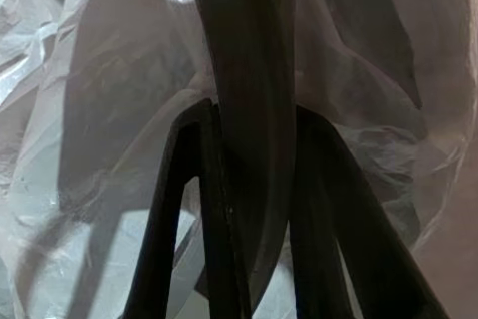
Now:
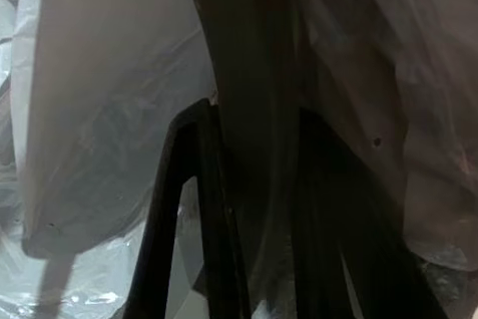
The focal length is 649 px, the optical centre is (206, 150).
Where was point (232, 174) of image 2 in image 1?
on the gripper
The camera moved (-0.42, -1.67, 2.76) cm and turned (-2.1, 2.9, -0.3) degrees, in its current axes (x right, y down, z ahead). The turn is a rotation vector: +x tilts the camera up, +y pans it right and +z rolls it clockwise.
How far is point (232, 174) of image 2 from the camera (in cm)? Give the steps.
In image 1: it moves with the camera, so can't triangulate
Depth by eye ≈ 11.1 cm
